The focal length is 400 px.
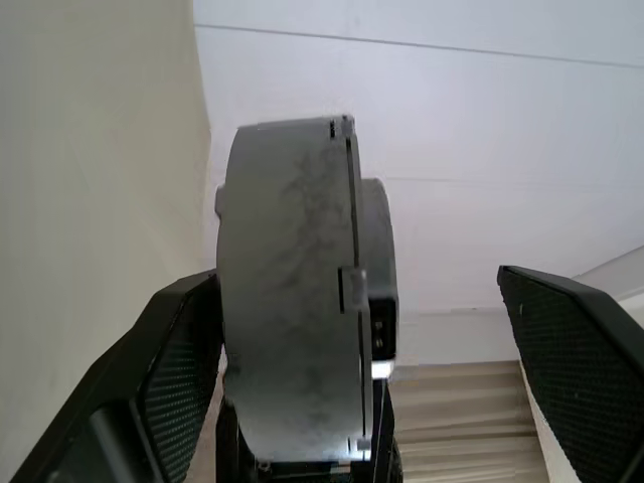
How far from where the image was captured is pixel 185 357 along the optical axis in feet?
0.23

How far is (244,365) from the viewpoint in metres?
0.08

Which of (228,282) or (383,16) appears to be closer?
(228,282)

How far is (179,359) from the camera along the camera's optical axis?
0.07m

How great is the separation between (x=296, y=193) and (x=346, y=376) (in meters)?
0.04

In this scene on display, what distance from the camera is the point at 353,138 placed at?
8.6 centimetres

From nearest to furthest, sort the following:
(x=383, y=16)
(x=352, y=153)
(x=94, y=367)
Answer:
(x=94, y=367)
(x=352, y=153)
(x=383, y=16)

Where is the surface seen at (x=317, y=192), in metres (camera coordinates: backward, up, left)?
(-0.080, 0.010, 0.001)

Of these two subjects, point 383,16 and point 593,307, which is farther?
point 383,16

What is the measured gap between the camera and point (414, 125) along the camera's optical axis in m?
0.77

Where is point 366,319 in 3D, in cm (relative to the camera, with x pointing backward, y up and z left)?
(-7.4, -1.5, -0.8)

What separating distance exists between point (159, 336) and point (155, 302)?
11mm

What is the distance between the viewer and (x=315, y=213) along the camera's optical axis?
0.256ft

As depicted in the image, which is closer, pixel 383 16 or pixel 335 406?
pixel 335 406

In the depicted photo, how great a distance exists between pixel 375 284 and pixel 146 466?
0.05 m

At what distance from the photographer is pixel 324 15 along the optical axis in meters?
0.58

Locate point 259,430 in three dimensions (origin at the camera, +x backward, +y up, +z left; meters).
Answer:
(-0.083, -0.040, 0.014)

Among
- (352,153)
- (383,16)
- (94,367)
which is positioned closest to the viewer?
(94,367)

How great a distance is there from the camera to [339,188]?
0.261 feet

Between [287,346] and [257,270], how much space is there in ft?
0.05

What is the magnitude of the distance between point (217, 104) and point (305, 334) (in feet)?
2.35

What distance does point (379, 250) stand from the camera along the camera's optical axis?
81 millimetres

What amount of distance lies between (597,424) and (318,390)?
5.0 cm
